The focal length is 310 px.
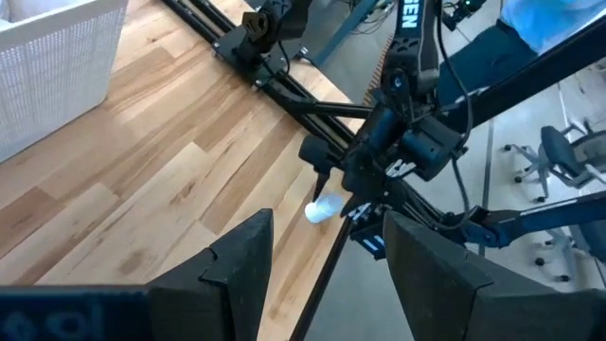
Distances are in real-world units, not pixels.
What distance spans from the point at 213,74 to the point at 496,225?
65.0cm

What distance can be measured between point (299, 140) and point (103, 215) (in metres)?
0.38

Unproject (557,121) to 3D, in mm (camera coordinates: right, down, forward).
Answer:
(3591, -730, 4314)

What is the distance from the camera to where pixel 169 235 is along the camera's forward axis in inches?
17.40

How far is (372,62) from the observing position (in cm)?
262.3

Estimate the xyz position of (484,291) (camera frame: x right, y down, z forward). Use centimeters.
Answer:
(3.4, 2.2, 5.7)

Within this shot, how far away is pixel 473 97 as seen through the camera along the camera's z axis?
1.560ft

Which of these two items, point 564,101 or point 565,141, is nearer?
point 565,141

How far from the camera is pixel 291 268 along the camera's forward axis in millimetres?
521

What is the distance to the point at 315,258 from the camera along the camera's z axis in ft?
1.81

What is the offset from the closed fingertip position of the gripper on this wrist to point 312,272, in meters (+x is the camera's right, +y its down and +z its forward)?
(0.004, 0.155, 0.430)

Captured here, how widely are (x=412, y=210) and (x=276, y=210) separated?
0.36 m

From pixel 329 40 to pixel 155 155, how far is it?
6.303 feet

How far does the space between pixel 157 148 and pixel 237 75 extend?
9.43 inches

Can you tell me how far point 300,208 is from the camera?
0.58 metres

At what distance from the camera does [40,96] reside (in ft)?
1.11

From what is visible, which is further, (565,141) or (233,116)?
(565,141)

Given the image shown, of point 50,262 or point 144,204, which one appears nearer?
point 50,262

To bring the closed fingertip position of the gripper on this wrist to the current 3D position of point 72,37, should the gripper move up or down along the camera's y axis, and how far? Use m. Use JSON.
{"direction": "up", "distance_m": 0.157}

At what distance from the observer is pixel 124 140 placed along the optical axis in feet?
1.52

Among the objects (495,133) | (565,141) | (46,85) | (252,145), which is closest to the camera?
(46,85)

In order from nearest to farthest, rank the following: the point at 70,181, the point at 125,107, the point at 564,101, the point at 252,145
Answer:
the point at 70,181 → the point at 125,107 → the point at 252,145 → the point at 564,101

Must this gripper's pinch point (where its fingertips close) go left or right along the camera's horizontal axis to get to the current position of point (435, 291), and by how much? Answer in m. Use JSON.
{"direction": "right", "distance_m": 0.021}

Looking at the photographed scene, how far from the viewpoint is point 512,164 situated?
3.21m

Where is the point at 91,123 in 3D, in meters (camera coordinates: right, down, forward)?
(-0.315, -0.073, 0.449)

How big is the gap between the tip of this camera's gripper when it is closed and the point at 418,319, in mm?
40

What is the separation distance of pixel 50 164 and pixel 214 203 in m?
0.22
